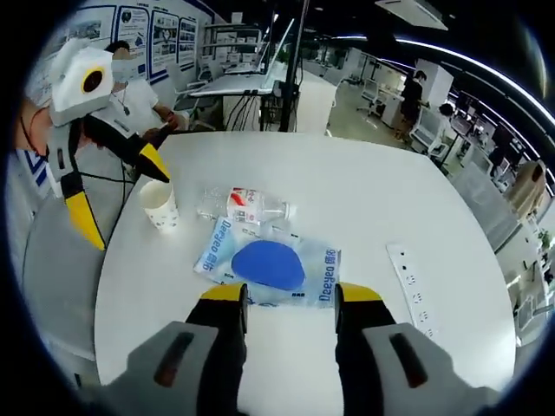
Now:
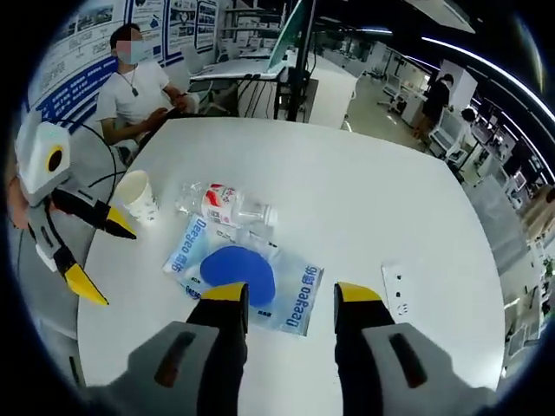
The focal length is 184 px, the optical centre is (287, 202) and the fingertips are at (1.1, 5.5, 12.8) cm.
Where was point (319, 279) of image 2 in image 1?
[338, 258]
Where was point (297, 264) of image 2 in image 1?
[318, 249]
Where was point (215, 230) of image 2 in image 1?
[240, 229]
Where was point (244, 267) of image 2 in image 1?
[272, 257]
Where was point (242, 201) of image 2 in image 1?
[263, 200]
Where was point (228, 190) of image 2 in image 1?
[250, 191]
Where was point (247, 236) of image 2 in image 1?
[271, 230]
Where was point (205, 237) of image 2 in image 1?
[232, 236]
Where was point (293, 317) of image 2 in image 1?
[324, 293]
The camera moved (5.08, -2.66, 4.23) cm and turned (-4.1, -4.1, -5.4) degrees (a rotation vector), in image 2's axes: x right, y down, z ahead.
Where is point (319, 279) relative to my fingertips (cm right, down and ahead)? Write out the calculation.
Match in image 1: (338, 258)
Lens distortion: small
Corrected for the turn = (338, 258) rotated by (4.1, 4.1, 5.4) degrees = (346, 250)
Parallax in y = 250 - 279 = -29 px
Pixels from centre = 250 - 202 = 48 px
Depth = (focal length · move down - pixels from centre · move ahead) / parallax = (184 · (-2.66) - 48 · 4.23) / (-29) = (-489.44 - 203.04) / (-29) = -692.48 / (-29) = 23.9 cm
Right of the camera ≈ 4.5 cm
Down from the camera ≈ 10.9 cm
From the fingertips = (right, down, depth) - fingertips = (4.5, 10.9, 23.9) - (1.1, 5.5, 12.8) = (3.4, 5.4, 11.1) cm
Would closing now pinch that exact spot? no
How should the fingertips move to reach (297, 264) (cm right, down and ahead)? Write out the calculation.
Match in image 1: (318, 249)
Lens distortion: small
Corrected for the turn = (318, 249) rotated by (4.1, 4.1, 5.4) degrees = (327, 239)
Parallax in x = 327 - 297 = 30 px
Pixels from centre = 327 - 287 = 40 px
Depth = (focal length · move right - pixels from centre · move ahead) / parallax = (184 · 5.08 - 40 · 4.23) / 30 = (934.72 - 169.2) / 30 = 765.52 / 30 = 25.5 cm
Right of the camera ≈ 1.4 cm
Down from the camera ≈ 9.1 cm
From the fingertips = (right, down, depth) - fingertips = (1.4, 9.1, 25.5) - (1.1, 5.5, 12.8) = (0.3, 3.6, 12.7) cm
Would closing now pinch that exact spot? no
